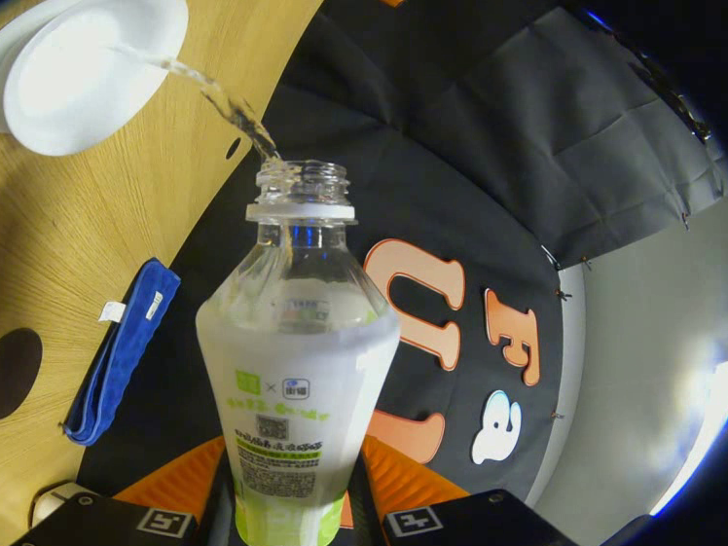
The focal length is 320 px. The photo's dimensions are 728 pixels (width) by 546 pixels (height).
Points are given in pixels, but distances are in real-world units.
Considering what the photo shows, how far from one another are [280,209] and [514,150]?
1110 mm

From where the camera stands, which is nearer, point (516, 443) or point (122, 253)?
point (122, 253)

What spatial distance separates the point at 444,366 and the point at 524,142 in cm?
87.1

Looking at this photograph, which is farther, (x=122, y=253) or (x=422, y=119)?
(x=422, y=119)

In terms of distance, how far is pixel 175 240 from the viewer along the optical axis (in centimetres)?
49.6

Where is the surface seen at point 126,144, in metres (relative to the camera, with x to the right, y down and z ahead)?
(-0.218, -0.152, 0.213)

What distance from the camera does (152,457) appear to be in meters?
0.34

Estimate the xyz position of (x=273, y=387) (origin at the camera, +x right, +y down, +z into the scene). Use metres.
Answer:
(-0.020, 0.030, 0.065)

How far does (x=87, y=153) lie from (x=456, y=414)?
0.86 m

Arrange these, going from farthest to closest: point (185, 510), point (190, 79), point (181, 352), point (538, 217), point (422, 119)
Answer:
1. point (538, 217)
2. point (422, 119)
3. point (181, 352)
4. point (190, 79)
5. point (185, 510)

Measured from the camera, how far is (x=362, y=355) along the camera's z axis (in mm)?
70

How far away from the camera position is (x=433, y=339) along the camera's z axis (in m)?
0.71

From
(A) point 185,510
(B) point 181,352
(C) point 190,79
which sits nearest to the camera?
(A) point 185,510

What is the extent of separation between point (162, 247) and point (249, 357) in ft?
1.64

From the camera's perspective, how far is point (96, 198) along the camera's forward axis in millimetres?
211

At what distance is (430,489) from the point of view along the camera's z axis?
80 millimetres

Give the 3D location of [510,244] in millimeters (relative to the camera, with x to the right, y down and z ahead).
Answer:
(548, -124, 1063)

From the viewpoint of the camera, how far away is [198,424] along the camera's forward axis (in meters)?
0.41

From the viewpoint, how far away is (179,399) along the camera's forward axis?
41.4cm

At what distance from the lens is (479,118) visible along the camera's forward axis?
33.00 inches

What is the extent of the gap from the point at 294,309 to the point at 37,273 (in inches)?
10.51

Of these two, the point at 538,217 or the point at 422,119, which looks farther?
the point at 538,217

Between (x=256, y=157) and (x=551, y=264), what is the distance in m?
1.37
